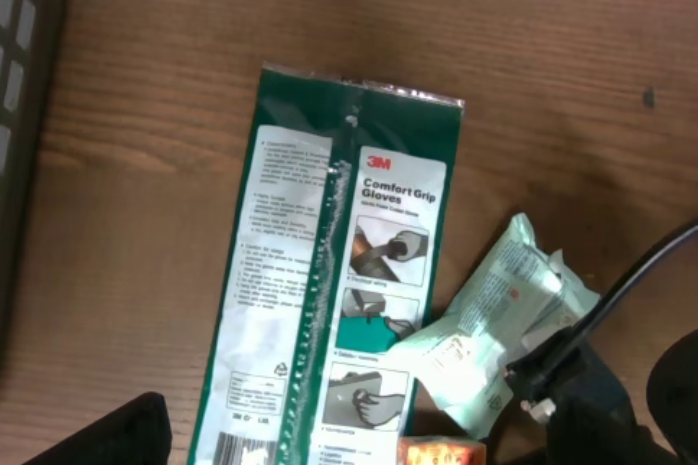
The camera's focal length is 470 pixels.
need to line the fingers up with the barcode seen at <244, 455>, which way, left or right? left
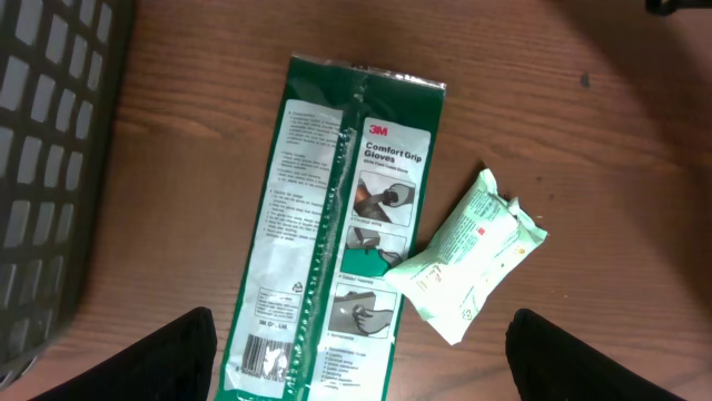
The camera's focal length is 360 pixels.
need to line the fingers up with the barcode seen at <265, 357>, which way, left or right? left
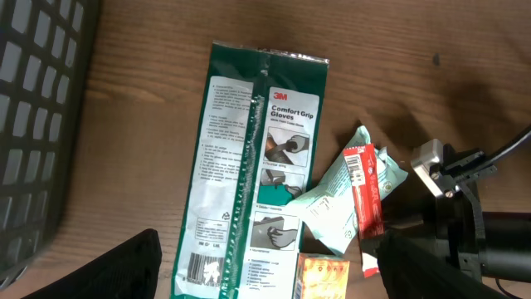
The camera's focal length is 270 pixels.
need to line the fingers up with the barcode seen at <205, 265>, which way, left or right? left
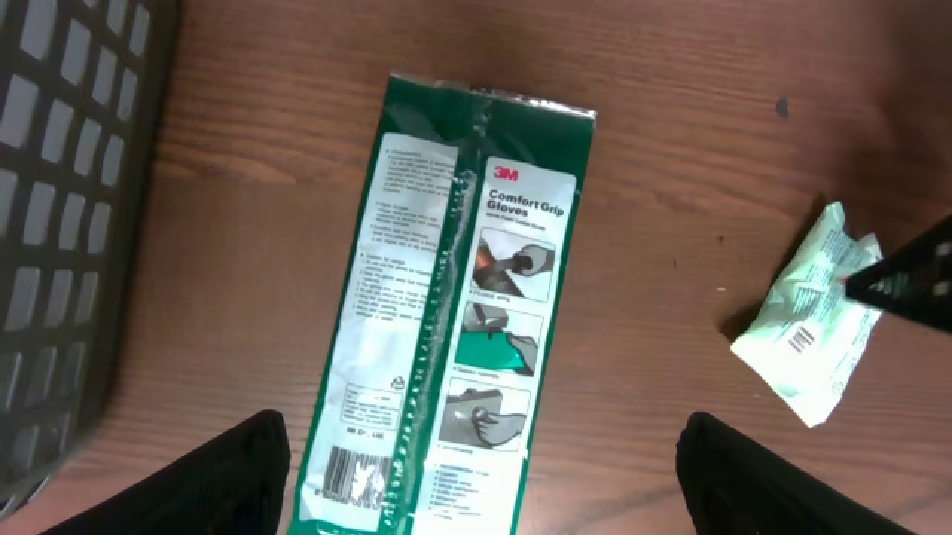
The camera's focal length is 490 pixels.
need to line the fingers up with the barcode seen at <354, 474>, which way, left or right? left
